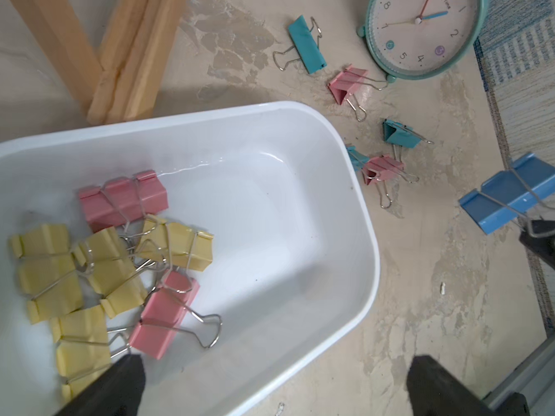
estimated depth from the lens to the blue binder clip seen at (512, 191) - 18.1 cm
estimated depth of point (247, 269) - 23.4 cm
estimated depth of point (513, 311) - 43.2 cm
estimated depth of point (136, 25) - 17.7 cm
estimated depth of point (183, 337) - 20.2 cm
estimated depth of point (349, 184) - 22.7 cm
